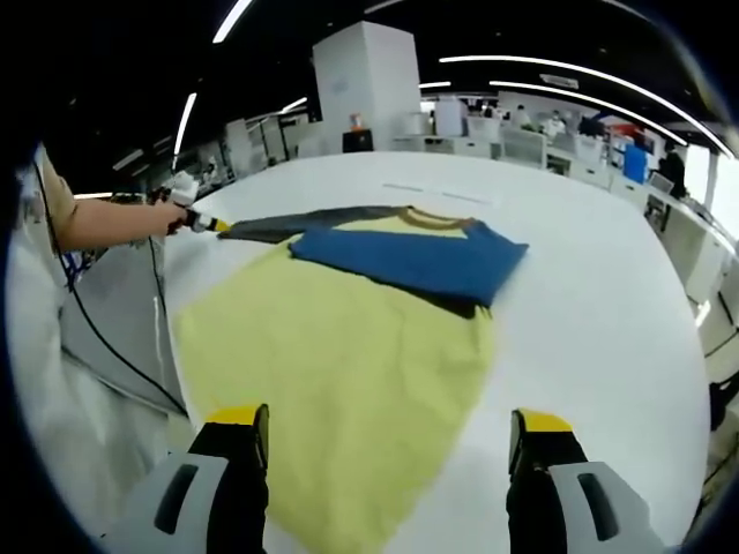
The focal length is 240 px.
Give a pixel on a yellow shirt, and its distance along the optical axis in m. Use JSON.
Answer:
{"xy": [346, 357], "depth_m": 0.191}

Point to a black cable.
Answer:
[102, 335]

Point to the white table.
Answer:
(601, 300)

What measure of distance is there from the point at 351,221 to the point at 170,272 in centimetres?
42.7

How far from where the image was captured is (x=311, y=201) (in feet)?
1.837

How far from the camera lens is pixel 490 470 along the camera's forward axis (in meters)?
0.108

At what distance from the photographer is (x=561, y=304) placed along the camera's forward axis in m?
0.202

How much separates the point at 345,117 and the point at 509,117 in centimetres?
426.7

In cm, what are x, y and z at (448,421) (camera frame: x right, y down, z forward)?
(4.4, 8.3, 13.9)

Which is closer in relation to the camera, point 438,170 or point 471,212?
point 471,212

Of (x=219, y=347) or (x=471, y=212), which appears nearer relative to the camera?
(x=219, y=347)

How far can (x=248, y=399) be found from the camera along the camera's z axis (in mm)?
165

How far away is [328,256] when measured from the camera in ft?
1.037

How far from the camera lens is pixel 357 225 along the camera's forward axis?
0.381 m

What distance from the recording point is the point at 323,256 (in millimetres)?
318

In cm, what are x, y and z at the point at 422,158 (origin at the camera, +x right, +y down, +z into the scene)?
(17.2, -56.1, 89.8)

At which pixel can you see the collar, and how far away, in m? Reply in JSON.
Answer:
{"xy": [433, 217], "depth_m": 0.377}

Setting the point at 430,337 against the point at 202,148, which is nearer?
the point at 430,337

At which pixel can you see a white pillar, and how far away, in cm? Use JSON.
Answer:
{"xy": [370, 88], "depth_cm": 203.1}

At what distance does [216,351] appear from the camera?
0.210 metres

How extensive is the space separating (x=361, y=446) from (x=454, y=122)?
257.4 centimetres

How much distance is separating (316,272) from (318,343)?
0.115m
